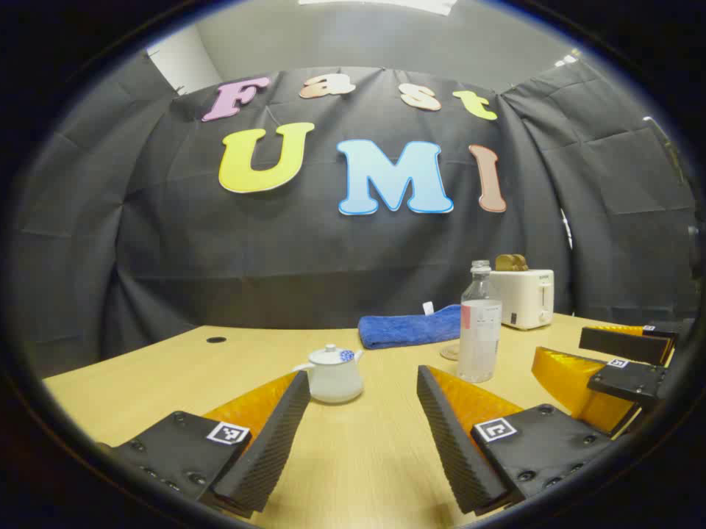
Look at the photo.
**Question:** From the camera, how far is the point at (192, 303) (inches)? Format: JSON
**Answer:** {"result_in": 24.6}

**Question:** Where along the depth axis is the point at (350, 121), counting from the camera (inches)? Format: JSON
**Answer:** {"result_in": 27.4}

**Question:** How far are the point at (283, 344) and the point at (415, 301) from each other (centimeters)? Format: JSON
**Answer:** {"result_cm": 38.8}

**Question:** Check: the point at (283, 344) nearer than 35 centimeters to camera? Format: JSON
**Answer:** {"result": false}

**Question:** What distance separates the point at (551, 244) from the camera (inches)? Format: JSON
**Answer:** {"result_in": 26.5}

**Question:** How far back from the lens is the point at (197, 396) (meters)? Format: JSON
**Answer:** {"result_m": 0.228}

